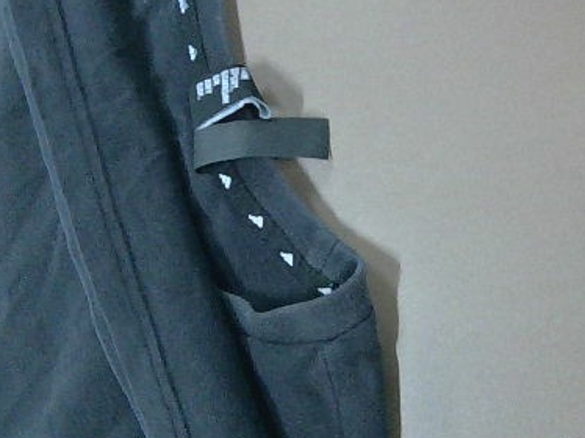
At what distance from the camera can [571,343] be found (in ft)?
0.741

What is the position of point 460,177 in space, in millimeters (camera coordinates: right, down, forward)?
(57, -14, 246)

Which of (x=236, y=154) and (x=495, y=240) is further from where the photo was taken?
(x=236, y=154)

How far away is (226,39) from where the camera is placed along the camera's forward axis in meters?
0.291

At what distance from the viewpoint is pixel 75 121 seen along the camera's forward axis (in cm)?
29.5

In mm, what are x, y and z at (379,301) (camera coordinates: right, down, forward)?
(30, 29, 253)

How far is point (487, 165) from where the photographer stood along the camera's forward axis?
0.795ft

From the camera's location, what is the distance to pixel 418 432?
243 mm

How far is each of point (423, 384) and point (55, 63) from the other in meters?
0.194

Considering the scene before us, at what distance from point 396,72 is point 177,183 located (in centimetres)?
9.6

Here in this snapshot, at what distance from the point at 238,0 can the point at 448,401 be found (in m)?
0.177

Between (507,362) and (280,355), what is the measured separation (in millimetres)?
79

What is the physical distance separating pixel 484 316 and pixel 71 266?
172 mm

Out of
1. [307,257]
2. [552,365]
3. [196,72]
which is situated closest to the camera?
[552,365]

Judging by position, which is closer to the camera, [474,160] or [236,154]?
[474,160]

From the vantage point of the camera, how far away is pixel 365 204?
261 mm

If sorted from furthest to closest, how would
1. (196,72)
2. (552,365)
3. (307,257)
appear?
(196,72) > (307,257) > (552,365)

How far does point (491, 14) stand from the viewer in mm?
248

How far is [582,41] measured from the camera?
0.762 ft

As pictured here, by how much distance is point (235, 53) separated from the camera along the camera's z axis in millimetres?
295

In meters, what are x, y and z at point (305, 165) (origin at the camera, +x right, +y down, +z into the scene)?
(0.005, -0.020, 0.273)

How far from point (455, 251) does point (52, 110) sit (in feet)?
0.564

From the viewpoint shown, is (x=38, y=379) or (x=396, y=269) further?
(x=38, y=379)
